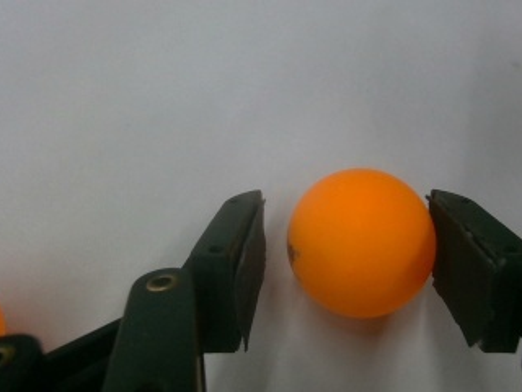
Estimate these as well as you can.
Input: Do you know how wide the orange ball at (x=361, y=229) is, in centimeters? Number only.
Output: 3.2
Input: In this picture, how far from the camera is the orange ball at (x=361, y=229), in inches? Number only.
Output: 2.8
